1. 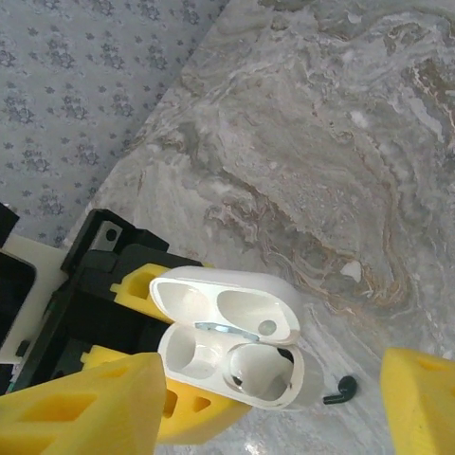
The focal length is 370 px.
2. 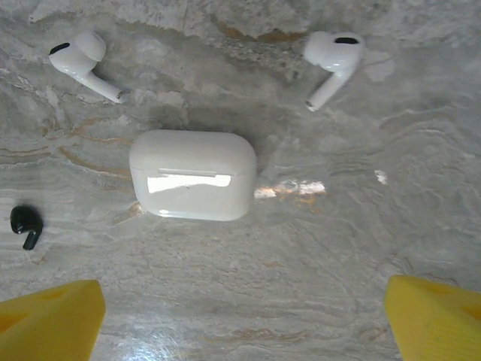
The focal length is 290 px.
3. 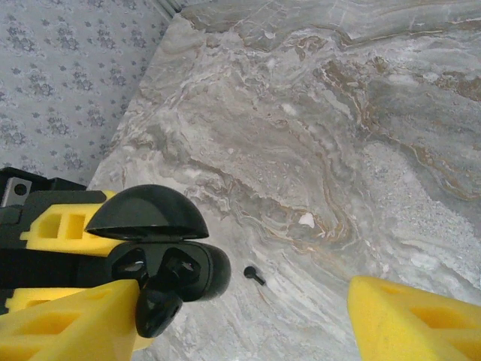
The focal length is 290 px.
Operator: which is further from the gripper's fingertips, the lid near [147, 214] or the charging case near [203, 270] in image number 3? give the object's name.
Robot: The lid.
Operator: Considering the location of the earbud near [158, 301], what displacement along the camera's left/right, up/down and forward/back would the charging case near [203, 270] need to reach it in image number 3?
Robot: Left: 13 mm, down: 7 mm, back: 9 mm.
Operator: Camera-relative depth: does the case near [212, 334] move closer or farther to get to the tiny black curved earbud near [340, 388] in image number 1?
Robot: Farther.
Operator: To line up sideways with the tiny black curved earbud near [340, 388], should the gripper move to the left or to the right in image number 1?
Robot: Right.
